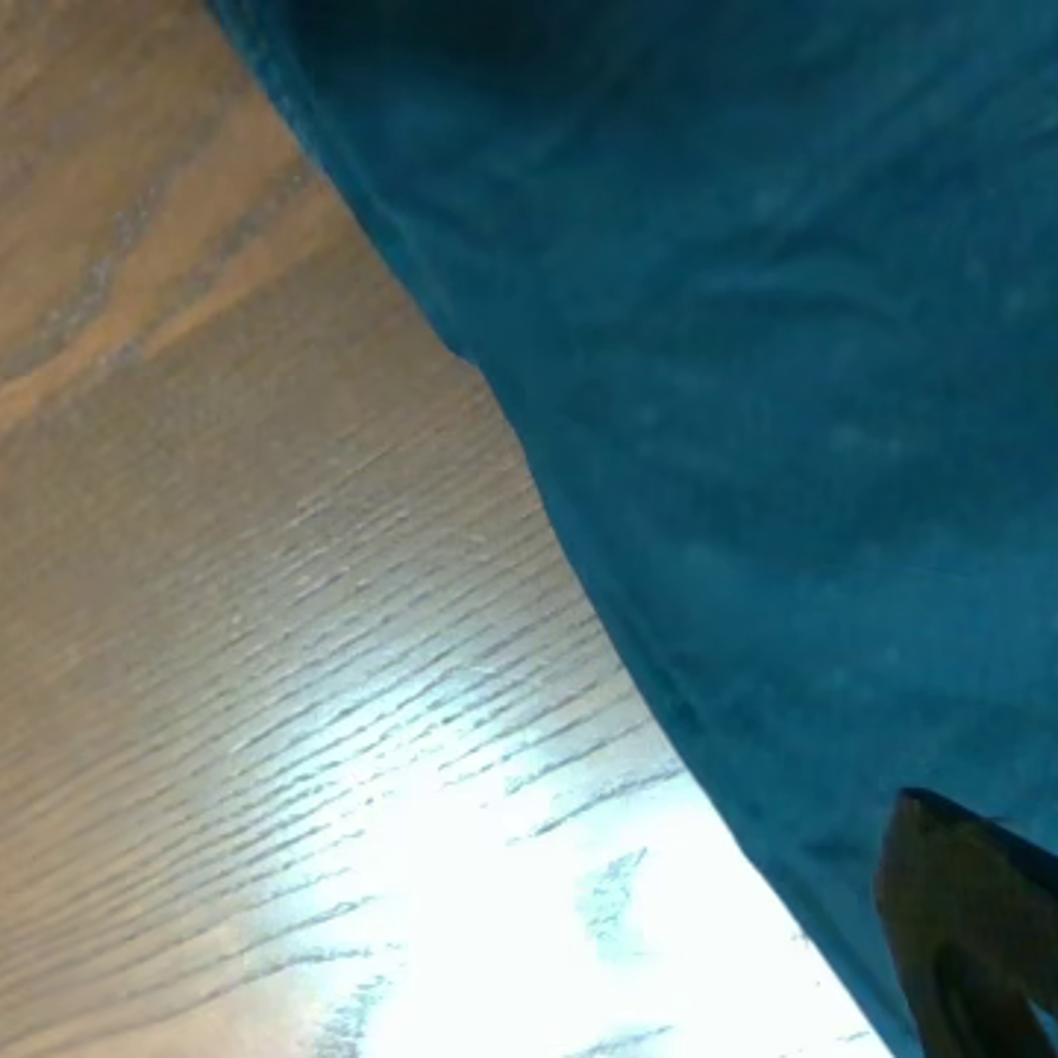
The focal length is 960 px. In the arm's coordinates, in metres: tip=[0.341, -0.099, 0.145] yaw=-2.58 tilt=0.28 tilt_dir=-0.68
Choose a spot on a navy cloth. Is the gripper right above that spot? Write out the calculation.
Navy cloth: at (874, 265)
Going straight down, the gripper lands at: (459, 563)
Gap right in the image ≈ 0.095 m
Gap up in the image ≈ 0.075 m
Image right, in the arm's axes = (cos(yaw), sin(yaw)) = (cos(-2.58), sin(-2.58)) = (-0.846, -0.533)
Image up, in the arm's axes = (-sin(yaw), cos(yaw)) = (0.533, -0.846)
Move = gap right × image right + gap up × image up = 0.095 × (-0.846, -0.533) + 0.075 × (0.533, -0.846) = (-0.040, -0.114) m
Target = tip + move = (0.341, -0.099) + (-0.040, -0.114) = (0.301, -0.213) m
Distance to move = √((-0.040)² + (-0.114)²) = 0.121 m
Lined up (within 0.02 m)? 0.121 ≥ 0.02, so no
